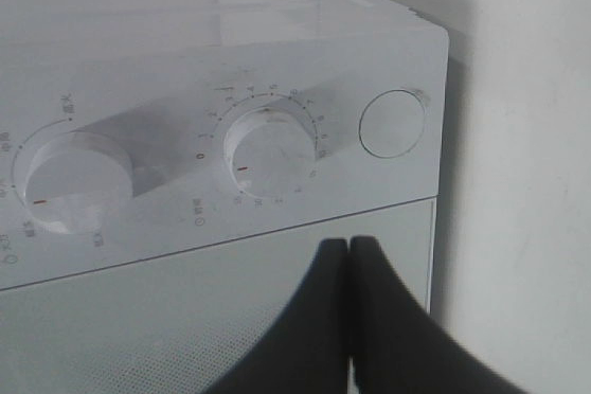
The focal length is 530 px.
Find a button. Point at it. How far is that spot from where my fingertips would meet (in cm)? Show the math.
Where the fingertips would meet: pixel (339, 274), depth ≈ 12.0 cm
Button: pixel (392, 124), depth ≈ 25.3 cm
Ahead = object depth − fingertip depth = 25.3 − 12.0 = 13.3 cm
Right of the fingertips ≈ 2.6 cm
Down from the fingertips ≈ -3.7 cm
Total distance = √(ahead² + right² + down²) = √(13.3² + 2.6² + (-3.7)²) = 14.0 cm
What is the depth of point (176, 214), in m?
0.233
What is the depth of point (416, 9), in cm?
30.5
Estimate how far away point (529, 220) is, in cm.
23.0
